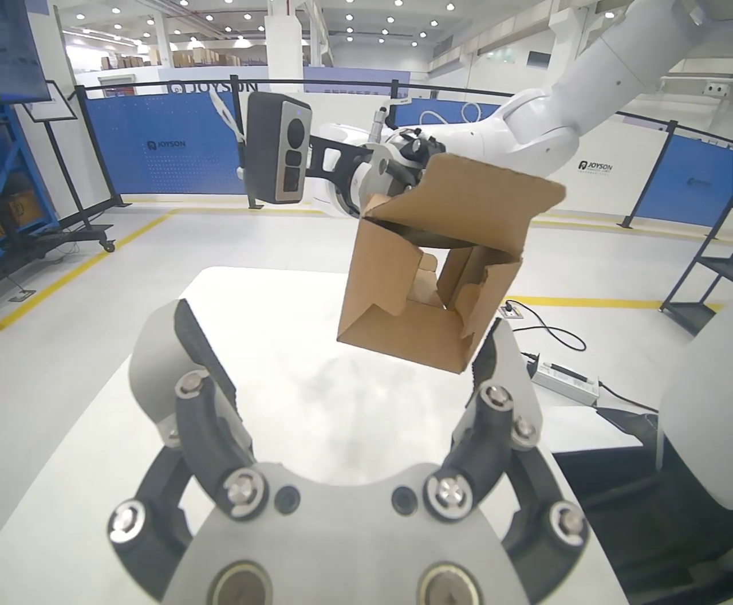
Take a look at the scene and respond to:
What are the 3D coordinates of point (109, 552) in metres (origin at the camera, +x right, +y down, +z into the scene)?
(-0.217, 0.220, 0.218)

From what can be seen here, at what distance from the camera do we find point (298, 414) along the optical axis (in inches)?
14.00

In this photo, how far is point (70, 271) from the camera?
176.5 centimetres

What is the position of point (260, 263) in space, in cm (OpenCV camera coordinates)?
(-63.9, -31.4, 195.6)

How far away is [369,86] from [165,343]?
3.196 meters

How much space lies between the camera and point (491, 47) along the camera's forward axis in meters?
4.266

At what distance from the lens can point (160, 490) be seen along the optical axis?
0.069m

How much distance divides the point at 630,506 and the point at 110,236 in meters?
3.388

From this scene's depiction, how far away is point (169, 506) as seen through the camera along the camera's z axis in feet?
0.226

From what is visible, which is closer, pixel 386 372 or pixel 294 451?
pixel 294 451

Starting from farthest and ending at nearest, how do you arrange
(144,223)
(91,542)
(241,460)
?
(144,223)
(91,542)
(241,460)

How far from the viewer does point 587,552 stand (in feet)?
0.799

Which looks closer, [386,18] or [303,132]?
[303,132]

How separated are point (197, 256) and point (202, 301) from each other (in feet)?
5.722

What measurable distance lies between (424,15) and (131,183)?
17.689 ft

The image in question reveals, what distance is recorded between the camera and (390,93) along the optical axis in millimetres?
2427

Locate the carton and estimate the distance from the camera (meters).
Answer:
(377, 277), 0.141 meters

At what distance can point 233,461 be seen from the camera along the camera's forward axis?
2.61 inches
